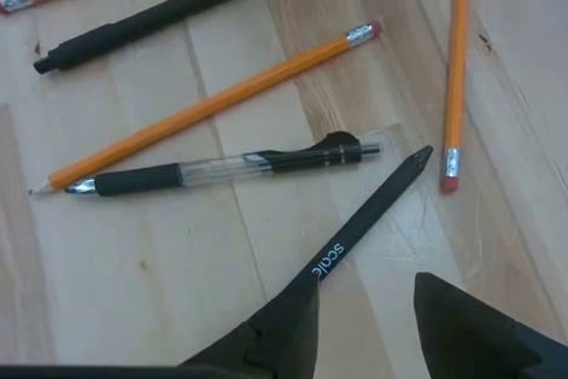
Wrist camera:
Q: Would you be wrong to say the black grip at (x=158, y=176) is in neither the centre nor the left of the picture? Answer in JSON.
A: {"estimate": "yes"}
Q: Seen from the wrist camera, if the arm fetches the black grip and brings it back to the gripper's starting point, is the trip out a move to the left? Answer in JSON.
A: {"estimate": "yes"}
